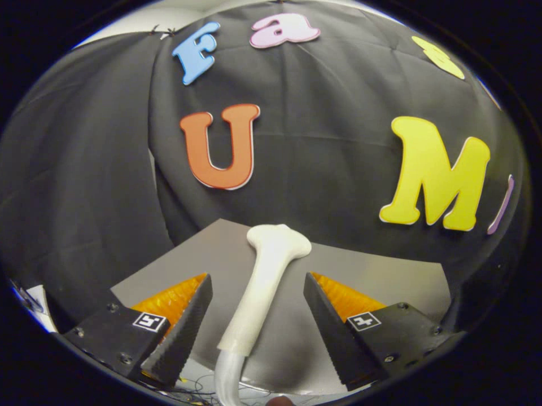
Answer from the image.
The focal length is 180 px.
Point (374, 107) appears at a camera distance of 36.0 centimetres.
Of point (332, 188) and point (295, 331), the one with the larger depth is point (332, 188).
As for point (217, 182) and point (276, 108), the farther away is point (217, 182).
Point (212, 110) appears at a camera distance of 51.8 centimetres.
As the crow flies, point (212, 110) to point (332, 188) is 47.4 centimetres.
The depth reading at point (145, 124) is 50.4 centimetres.
